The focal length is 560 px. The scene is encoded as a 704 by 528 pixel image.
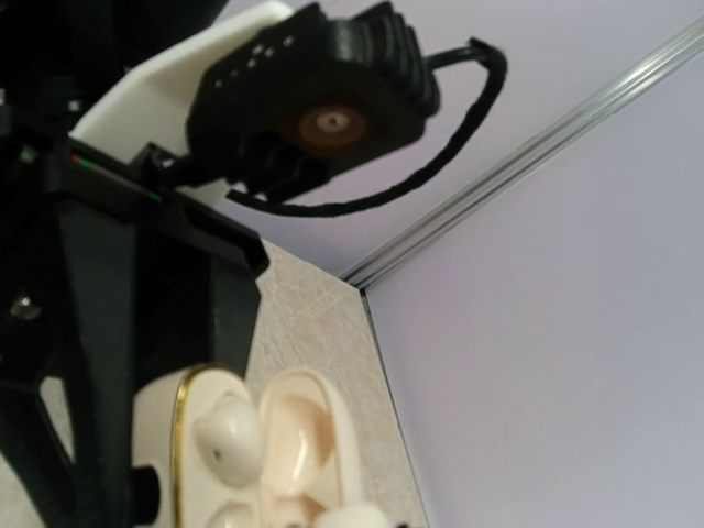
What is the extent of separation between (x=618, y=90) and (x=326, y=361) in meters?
0.594

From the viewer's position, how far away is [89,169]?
0.417 feet

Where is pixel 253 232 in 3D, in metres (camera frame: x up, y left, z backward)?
(0.011, 0.031, -0.185)

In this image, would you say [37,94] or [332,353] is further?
[332,353]

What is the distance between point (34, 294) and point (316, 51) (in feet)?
0.255

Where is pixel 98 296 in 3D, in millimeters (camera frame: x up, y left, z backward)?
(-7, 52, -111)

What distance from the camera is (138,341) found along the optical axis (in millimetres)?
151

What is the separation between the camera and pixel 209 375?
4.31 inches

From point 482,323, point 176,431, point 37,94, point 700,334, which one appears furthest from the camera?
point 482,323

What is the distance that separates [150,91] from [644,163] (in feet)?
2.549

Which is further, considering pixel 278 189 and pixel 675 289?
pixel 675 289

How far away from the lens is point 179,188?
15.9cm

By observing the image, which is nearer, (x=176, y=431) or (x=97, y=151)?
(x=176, y=431)

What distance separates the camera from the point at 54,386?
41.7 cm

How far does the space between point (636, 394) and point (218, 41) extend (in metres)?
0.681

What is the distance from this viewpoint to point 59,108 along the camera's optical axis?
16.3cm

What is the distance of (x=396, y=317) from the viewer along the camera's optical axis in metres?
0.935

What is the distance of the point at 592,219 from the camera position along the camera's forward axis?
76.5cm

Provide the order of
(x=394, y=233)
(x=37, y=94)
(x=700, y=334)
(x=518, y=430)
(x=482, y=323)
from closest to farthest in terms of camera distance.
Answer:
(x=37, y=94)
(x=700, y=334)
(x=518, y=430)
(x=482, y=323)
(x=394, y=233)

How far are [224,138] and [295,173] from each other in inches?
0.75

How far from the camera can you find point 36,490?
10.8 centimetres

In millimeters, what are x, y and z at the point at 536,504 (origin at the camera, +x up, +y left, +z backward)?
(-308, -244, -668)

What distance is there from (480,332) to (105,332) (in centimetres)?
75.9
